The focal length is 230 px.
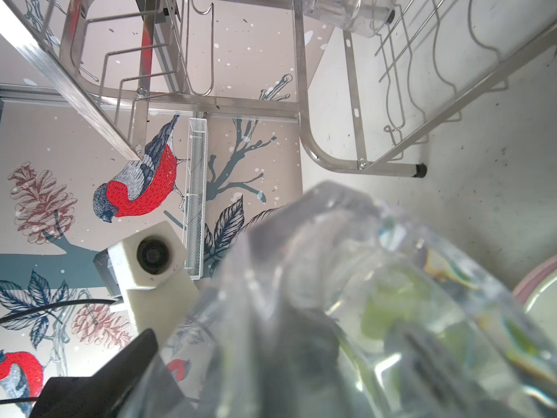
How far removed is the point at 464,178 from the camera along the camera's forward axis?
9.39 inches

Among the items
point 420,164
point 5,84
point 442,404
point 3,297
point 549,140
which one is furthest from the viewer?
point 5,84

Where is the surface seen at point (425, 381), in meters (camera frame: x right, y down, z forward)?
(0.046, 0.051, 0.075)

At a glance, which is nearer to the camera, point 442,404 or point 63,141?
point 442,404

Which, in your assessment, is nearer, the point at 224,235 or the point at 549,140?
the point at 549,140

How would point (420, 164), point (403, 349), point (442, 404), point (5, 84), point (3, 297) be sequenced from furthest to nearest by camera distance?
point (5, 84) → point (3, 297) → point (420, 164) → point (403, 349) → point (442, 404)

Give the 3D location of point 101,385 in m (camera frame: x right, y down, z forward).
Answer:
(-0.050, 0.046, 0.066)

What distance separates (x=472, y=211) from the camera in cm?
23.1

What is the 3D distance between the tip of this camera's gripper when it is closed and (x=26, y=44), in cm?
17.0

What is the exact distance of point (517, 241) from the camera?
0.637 ft

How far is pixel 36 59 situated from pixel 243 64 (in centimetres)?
66.0

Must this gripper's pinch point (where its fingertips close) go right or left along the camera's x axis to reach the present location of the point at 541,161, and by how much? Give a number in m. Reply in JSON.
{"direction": "right", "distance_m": 0.201}

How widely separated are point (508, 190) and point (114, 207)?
0.88m

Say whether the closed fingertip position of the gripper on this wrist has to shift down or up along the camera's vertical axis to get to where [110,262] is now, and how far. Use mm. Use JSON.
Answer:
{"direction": "up", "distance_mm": 20}

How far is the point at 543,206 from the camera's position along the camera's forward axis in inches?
7.01

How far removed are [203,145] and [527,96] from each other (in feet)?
2.37

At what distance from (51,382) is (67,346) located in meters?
0.69

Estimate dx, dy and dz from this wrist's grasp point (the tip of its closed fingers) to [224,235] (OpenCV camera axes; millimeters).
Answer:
(-177, 31, 678)

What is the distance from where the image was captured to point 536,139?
0.596 feet

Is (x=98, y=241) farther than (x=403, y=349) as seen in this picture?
Yes

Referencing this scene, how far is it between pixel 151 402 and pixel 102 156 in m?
0.88

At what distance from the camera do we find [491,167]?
214 millimetres

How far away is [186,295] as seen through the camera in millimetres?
152

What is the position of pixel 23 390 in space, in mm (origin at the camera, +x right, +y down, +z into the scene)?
(-665, 441, 609)

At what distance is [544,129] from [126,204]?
2.896 ft

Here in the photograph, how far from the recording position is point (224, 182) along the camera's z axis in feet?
2.65

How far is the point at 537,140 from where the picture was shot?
0.594ft
